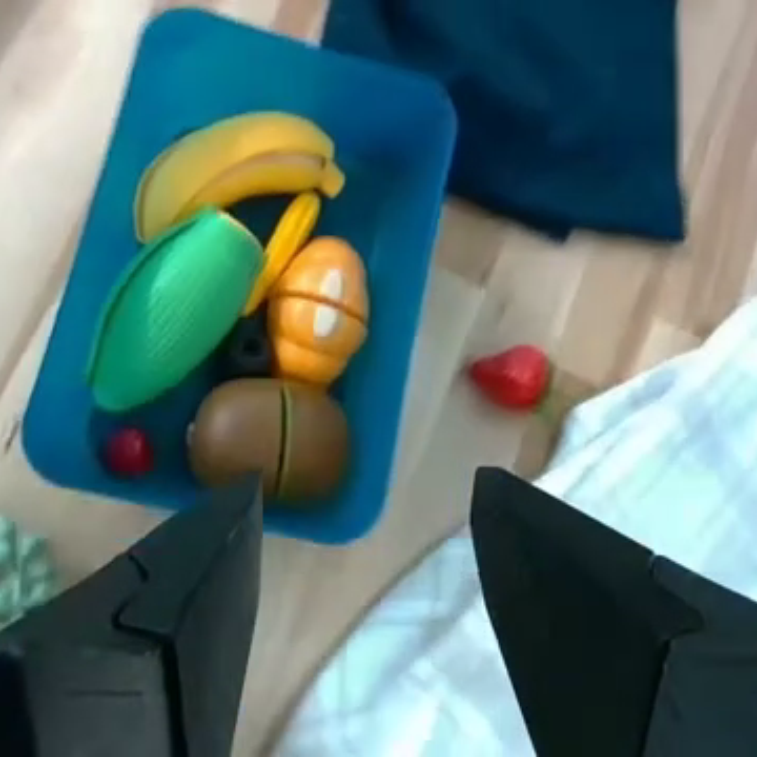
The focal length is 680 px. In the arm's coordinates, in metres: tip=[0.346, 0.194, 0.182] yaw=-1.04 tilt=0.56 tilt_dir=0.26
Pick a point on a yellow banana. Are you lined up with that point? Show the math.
Yellow banana: pixel (259, 154)
Where the gripper would land: (281, 511)
Error right in the image ≈ -0.009 m
Error up in the image ≈ 0.150 m
Image right, in the arm's axes = (cos(yaw), sin(yaw)) = (cos(-1.04), sin(-1.04)) = (0.506, -0.862)
Image up, in the arm's axes = (-sin(yaw), cos(yaw)) = (0.862, 0.506)
Move = error right · image right + error up · image up = -0.009 · (0.506, -0.862) + 0.150 · (0.862, 0.506) = (0.125, 0.084) m
New position = tip + move = (0.346, 0.194) + (0.125, 0.084) = (0.471, 0.278) m
Distance to move = √(0.125² + 0.084²) = 0.151 m
Lined up (within 0.02 m)? 0.151 ≥ 0.02, so no
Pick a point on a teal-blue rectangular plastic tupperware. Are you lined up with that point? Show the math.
Teal-blue rectangular plastic tupperware: pixel (217, 70)
Where the gripper would land: (281, 511)
Error right in the image ≈ -0.028 m
Error up in the image ≈ 0.182 m
Image right, in the arm's axes = (cos(yaw), sin(yaw)) = (cos(-1.04), sin(-1.04)) = (0.506, -0.862)
Image up, in the arm's axes = (-sin(yaw), cos(yaw)) = (0.862, 0.506)
Move = error right · image right + error up · image up = -0.028 · (0.506, -0.862) + 0.182 · (0.862, 0.506) = (0.143, 0.116) m
New position = tip + move = (0.346, 0.194) + (0.143, 0.116) = (0.489, 0.310) m
Distance to move = √(0.143² + 0.116²) = 0.184 m
Lined up (within 0.02 m)? 0.184 ≥ 0.02, so no
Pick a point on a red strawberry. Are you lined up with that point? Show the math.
Red strawberry: pixel (512, 375)
Where the gripper would land: (281, 511)
Error right in the image ≈ 0.105 m
Error up in the image ≈ 0.060 m
Image right, in the arm's axes = (cos(yaw), sin(yaw)) = (cos(-1.04), sin(-1.04)) = (0.506, -0.862)
Image up, in the arm's axes = (-sin(yaw), cos(yaw)) = (0.862, 0.506)
Move = error right · image right + error up · image up = 0.105 · (0.506, -0.862) + 0.060 · (0.862, 0.506) = (0.105, -0.060) m
New position = tip + move = (0.346, 0.194) + (0.105, -0.060) = (0.451, 0.134) m
Distance to move = √(0.105² + (-0.060)²) = 0.121 m
Lined up (within 0.02 m)? 0.121 ≥ 0.02, so no
